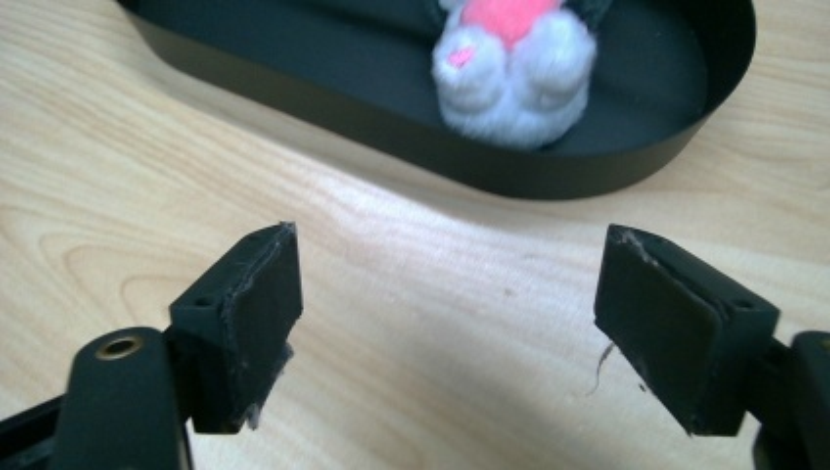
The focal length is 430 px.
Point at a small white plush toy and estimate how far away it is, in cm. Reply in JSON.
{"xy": [513, 53], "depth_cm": 13.5}
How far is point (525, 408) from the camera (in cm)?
13.2
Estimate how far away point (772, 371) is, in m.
0.063
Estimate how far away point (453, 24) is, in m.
0.143
